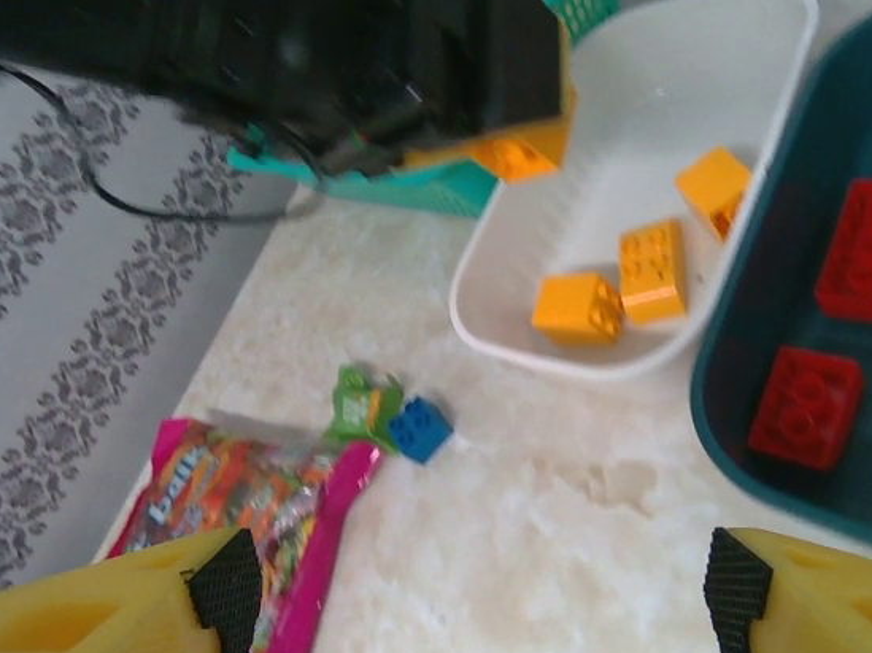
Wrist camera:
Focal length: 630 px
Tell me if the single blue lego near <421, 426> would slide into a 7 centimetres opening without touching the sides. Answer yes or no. yes
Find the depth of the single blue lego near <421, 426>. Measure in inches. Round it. 16 inches
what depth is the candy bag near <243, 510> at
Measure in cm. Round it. 44 centimetres
